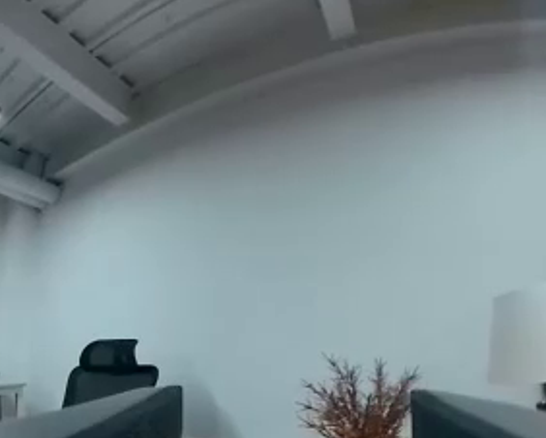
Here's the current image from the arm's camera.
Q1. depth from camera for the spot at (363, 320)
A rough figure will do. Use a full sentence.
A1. The z-distance from the camera to the spot at (363, 320) is 116cm.

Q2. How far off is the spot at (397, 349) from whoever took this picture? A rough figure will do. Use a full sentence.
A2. The image puts the spot at (397, 349) at a depth of 106cm.

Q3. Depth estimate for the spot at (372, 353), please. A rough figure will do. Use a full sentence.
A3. The z-distance from the camera to the spot at (372, 353) is 110cm.

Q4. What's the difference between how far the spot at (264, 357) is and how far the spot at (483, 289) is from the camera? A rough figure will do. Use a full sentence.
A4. The depth gap between the spot at (483, 289) and the farther spot at (264, 357) is 27cm.

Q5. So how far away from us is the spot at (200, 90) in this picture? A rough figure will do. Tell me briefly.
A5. From the lens, the spot at (200, 90) is about 185cm away.

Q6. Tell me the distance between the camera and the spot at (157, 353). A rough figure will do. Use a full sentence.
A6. The image puts the spot at (157, 353) at a depth of 151cm.

